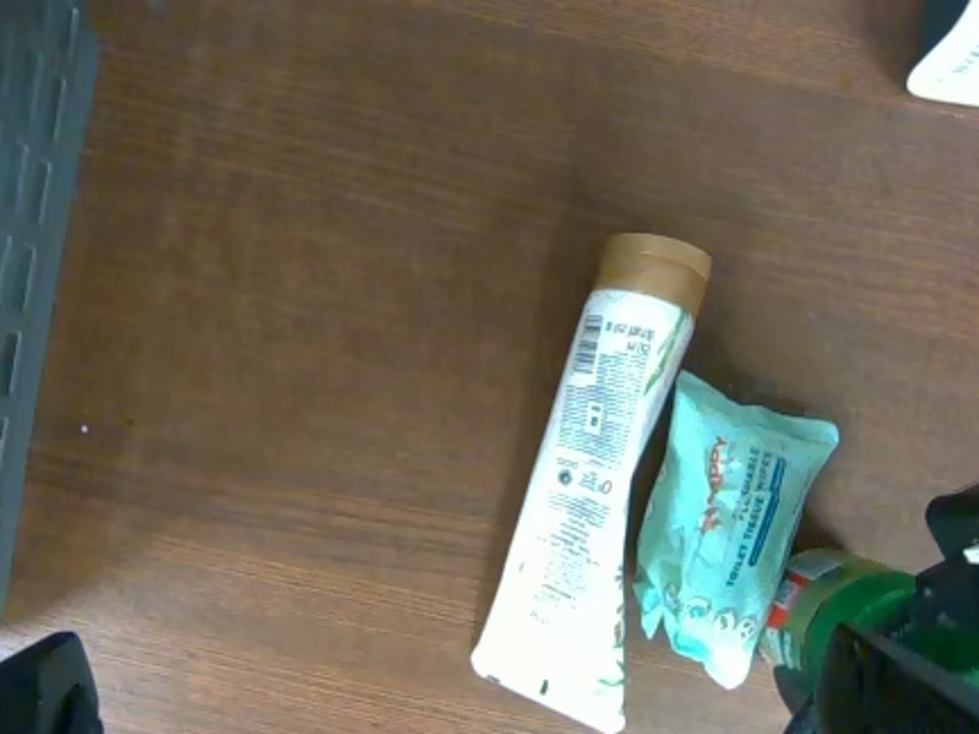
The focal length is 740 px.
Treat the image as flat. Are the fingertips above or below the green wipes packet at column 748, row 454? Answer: below
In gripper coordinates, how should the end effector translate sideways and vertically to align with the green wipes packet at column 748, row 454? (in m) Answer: 0.125 right, then 0.086 down
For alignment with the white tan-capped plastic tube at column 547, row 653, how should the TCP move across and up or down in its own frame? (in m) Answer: 0.038 right, then 0.168 down
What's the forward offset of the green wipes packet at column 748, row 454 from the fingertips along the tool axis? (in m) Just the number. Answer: 0.209
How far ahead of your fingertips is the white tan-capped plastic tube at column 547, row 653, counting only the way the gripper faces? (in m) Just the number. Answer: 0.174
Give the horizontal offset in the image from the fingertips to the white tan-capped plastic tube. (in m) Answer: 0.038 right
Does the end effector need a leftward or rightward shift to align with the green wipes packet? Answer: right
